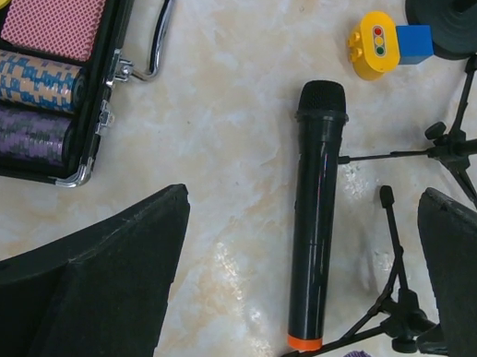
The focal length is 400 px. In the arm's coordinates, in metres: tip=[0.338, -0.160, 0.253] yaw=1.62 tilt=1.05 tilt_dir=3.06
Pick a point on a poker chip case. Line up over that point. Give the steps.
Poker chip case: at (71, 56)
Spot straight below the gripper: (242, 208)
Gap right in the image: about -0.149 m
Gap up in the image: about 0.125 m
Image right, in the arm's axes = (cos(yaw), sin(yaw)) = (cos(1.62), sin(1.62)) = (-0.049, 0.999)
Image up, in the arm's axes = (-sin(yaw), cos(yaw)) = (-0.999, -0.049)
Move = gap right * image right + gap up * image up = -0.149 * (-0.049, 0.999) + 0.125 * (-0.999, -0.049) = (-0.118, -0.155) m
Target = tip + move = (0.338, -0.160) + (-0.118, -0.155) = (0.220, -0.315) m
Distance to move = sqrt((-0.118)^2 + (-0.155)^2) = 0.195 m
Lined up before the move (within 0.02 m)? 0.195 >= 0.02, so no
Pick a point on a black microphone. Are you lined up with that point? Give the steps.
Black microphone: at (320, 116)
Spot straight below the gripper: (242, 208)
Gap right in the image: about 0.063 m
Gap up in the image: about 0.080 m
Image right, in the arm's axes = (cos(yaw), sin(yaw)) = (cos(1.62), sin(1.62)) = (-0.049, 0.999)
Image up, in the arm's axes = (-sin(yaw), cos(yaw)) = (-0.999, -0.049)
Move = gap right * image right + gap up * image up = 0.063 * (-0.049, 0.999) + 0.080 * (-0.999, -0.049) = (-0.083, 0.059) m
Target = tip + move = (0.338, -0.160) + (-0.083, 0.059) = (0.255, -0.101) m
Distance to move = sqrt((-0.083)^2 + 0.059^2) = 0.102 m
Lined up (within 0.02 m)? 0.102 >= 0.02, so no
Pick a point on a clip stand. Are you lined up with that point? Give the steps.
Clip stand: at (402, 328)
Spot straight below the gripper: (242, 208)
Gap right in the image: about 0.130 m
Gap up in the image: about -0.101 m
Image right, in the arm's axes = (cos(yaw), sin(yaw)) = (cos(1.62), sin(1.62)) = (-0.049, 0.999)
Image up, in the arm's axes = (-sin(yaw), cos(yaw)) = (-0.999, -0.049)
Move = gap right * image right + gap up * image up = 0.130 * (-0.049, 0.999) + (-0.101) * (-0.999, -0.049) = (0.095, 0.135) m
Target = tip + move = (0.338, -0.160) + (0.095, 0.135) = (0.433, -0.025) m
Distance to move = sqrt(0.095^2 + 0.135^2) = 0.165 m
Lined up (within 0.02 m)? 0.165 >= 0.02, so no
